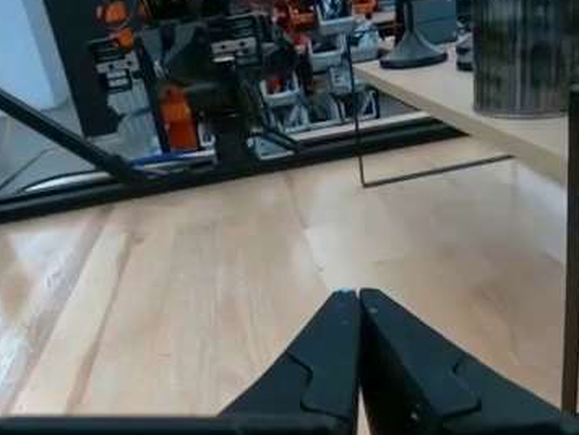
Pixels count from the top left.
**Which is nearer to us in this shot, the spot at (464, 344) or the spot at (545, 275)?**
The spot at (464, 344) is nearer.

**depth of the spot at (224, 180)**
Roughly 75.6cm.

**Measure the spot at (547, 156) to the spot at (41, 275), straight line.**
Somewhere around 50.8cm.

**What is the depth value of the spot at (41, 275)?**
Roughly 56.3cm.

**How far from the camera would you say the spot at (552, 5) is?**
Estimated at 27.5cm.

